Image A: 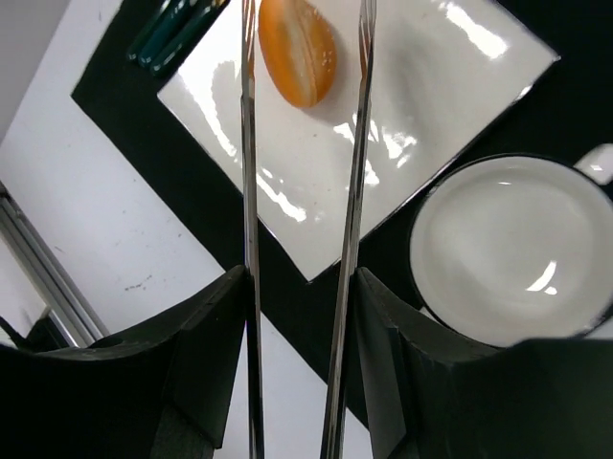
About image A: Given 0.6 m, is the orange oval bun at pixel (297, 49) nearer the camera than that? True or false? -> true
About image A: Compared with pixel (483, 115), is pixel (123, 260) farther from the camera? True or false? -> true
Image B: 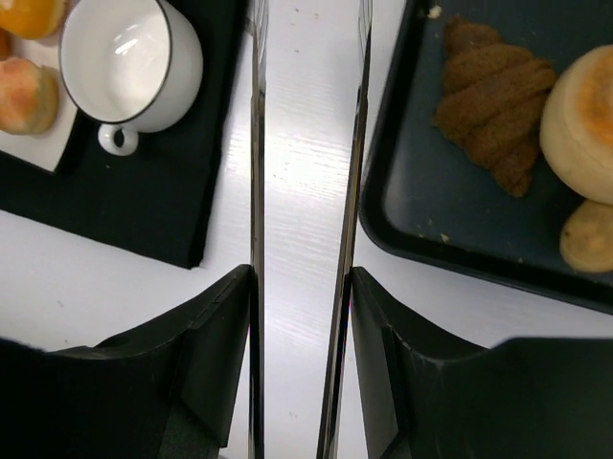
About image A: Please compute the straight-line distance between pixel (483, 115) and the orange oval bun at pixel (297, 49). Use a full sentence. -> The distance of pixel (483, 115) from the orange oval bun at pixel (297, 49) is about 0.124 m.
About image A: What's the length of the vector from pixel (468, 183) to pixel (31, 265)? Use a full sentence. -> Pixel (31, 265) lies at a distance from pixel (468, 183) of about 0.482 m.
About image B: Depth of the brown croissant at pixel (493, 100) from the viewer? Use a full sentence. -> The brown croissant at pixel (493, 100) has a depth from the camera of 0.221 m.
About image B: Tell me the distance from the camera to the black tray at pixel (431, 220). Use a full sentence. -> Relative to the camera, the black tray at pixel (431, 220) sits at a depth of 0.281 m.
